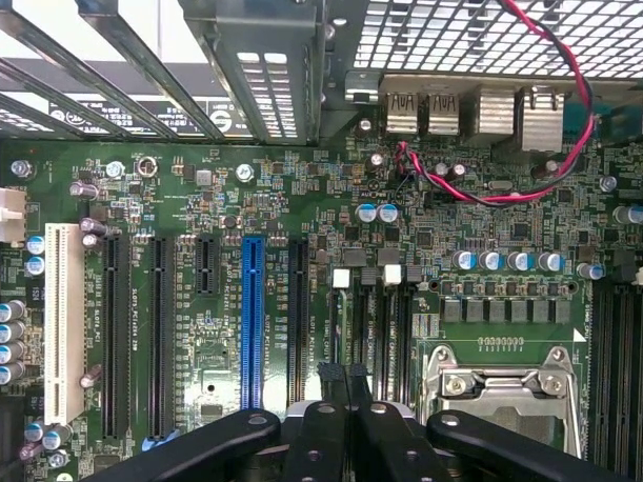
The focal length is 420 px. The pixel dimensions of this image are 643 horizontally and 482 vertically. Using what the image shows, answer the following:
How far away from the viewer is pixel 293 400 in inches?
7.53

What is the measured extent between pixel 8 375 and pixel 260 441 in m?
0.153

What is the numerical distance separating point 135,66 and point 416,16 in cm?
7.8

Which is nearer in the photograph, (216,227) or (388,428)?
(388,428)

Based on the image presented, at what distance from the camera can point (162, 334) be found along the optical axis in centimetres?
18.7

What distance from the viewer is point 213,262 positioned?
0.610ft

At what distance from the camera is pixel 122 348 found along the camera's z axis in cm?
18.8

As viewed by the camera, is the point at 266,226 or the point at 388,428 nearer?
the point at 388,428

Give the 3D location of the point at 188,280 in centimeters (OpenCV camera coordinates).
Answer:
(-6.1, 1.8, 19.1)

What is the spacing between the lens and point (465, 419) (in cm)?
10.1

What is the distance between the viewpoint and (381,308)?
190mm

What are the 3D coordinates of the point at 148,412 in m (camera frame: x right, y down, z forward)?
(-0.079, 0.078, 0.187)

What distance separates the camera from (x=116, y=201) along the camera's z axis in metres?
0.190

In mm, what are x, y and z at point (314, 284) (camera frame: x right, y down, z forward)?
(-3, 20, 192)

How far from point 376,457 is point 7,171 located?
7.90 inches

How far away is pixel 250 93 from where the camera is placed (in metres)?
0.124

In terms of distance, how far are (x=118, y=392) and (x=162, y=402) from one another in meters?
0.021

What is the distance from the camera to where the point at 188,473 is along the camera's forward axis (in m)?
0.080

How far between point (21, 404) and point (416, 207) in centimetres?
20.1

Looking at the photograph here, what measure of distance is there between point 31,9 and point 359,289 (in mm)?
147
